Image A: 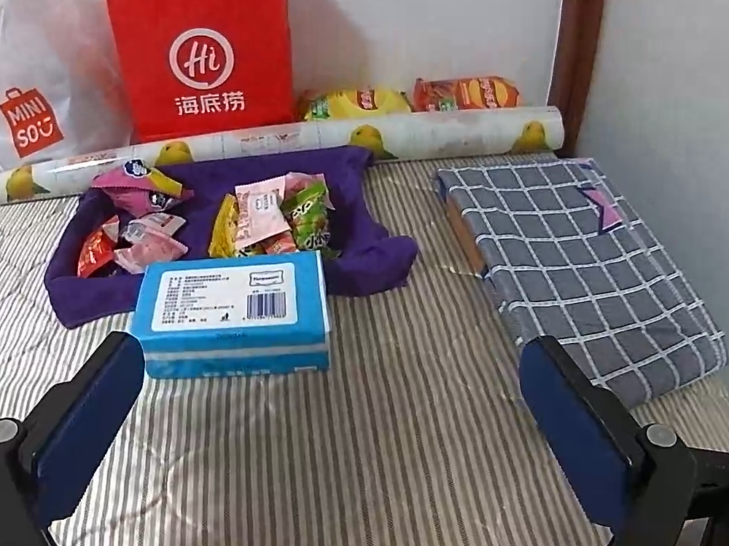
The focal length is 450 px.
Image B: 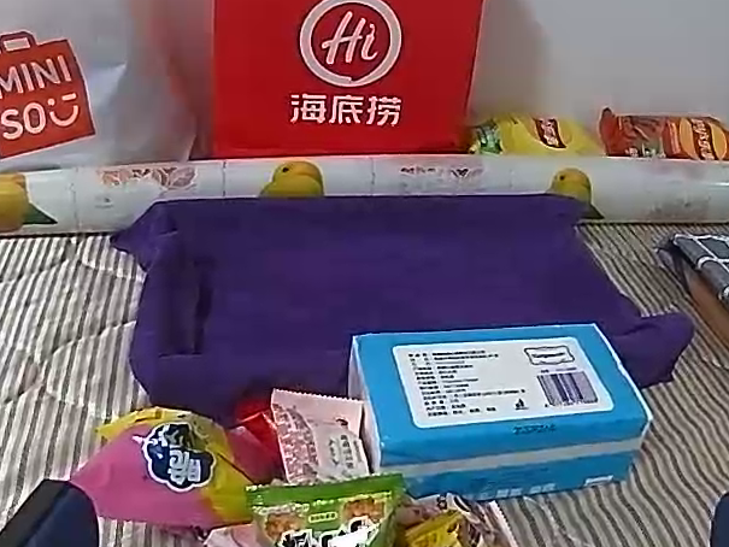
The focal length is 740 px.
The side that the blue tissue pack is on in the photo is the right.
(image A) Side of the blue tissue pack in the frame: left.
